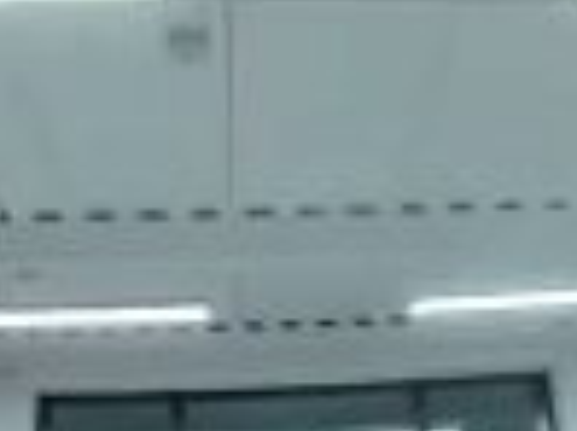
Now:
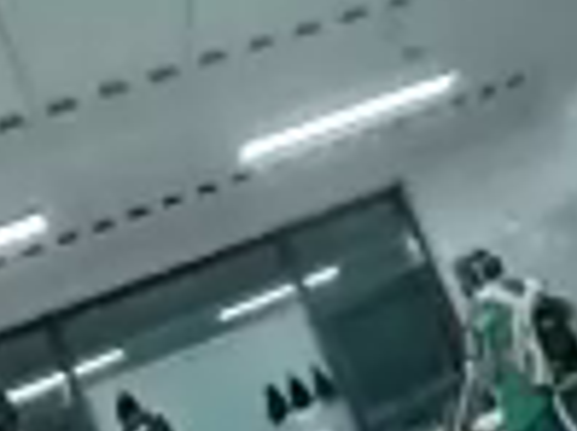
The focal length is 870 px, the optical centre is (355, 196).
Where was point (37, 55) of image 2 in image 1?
[254, 164]
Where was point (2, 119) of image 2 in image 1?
[201, 209]
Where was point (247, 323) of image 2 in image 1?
out of view
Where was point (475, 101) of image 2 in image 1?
out of view
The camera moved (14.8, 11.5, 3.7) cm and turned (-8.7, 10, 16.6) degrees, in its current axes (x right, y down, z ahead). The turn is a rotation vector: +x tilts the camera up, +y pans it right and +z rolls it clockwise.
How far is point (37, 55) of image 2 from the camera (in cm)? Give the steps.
Match in image 1: (254, 164)
Lens distortion: too large to triangulate
Estimated depth: about 333.3 cm
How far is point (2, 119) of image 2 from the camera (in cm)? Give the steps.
Match in image 1: (201, 209)
Lens distortion: too large to triangulate
Estimated depth: about 367.8 cm
